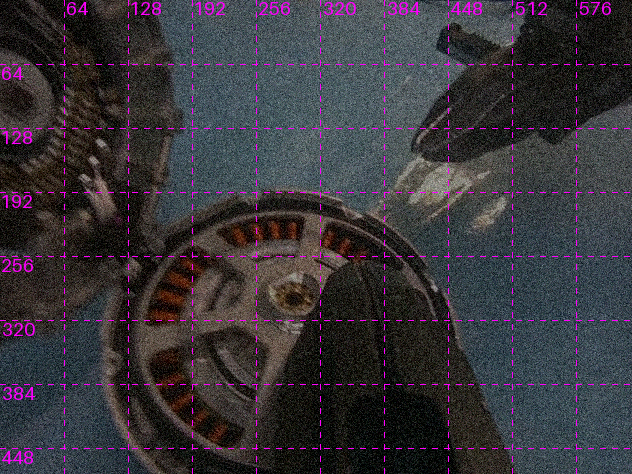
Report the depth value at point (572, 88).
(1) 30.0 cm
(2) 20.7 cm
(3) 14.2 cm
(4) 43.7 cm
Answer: (3) 14.2 cm
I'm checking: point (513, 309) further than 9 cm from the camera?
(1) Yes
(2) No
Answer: (1) Yes
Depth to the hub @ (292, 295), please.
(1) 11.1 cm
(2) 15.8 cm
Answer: (1) 11.1 cm
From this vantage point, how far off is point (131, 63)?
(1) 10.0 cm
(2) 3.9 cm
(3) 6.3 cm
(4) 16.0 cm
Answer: (1) 10.0 cm
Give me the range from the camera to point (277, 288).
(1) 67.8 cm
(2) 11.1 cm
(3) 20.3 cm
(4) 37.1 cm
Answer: (2) 11.1 cm
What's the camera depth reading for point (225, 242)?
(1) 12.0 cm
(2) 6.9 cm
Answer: (1) 12.0 cm
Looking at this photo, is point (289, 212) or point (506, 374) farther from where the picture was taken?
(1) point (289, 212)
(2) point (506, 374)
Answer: (2) point (506, 374)
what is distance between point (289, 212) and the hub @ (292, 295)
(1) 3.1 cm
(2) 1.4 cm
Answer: (1) 3.1 cm
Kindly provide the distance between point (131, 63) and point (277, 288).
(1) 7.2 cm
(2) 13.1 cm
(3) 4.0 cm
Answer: (1) 7.2 cm
